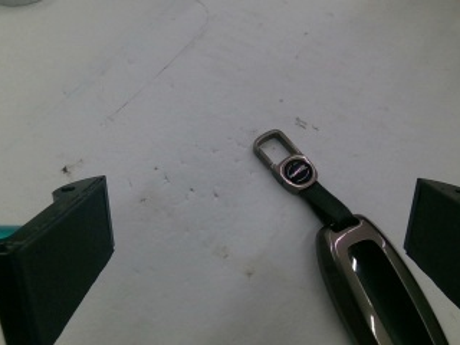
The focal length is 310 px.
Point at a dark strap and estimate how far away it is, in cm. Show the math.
Position in the image: (331, 212)
Endpoints: (307, 187), (346, 226)
Apparent size = √((346 − 307)² + (226 − 187)²) = 55 px
True size ≈ 2.8 cm
Depth = focal length × true size ÷ apparent size = 310 × 2.8 ÷ 55 = 15.8 cm
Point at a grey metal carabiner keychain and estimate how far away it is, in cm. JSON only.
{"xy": [384, 311], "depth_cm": 14.0}
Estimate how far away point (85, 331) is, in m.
0.14
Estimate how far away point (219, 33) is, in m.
0.23
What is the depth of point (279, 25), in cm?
24.0
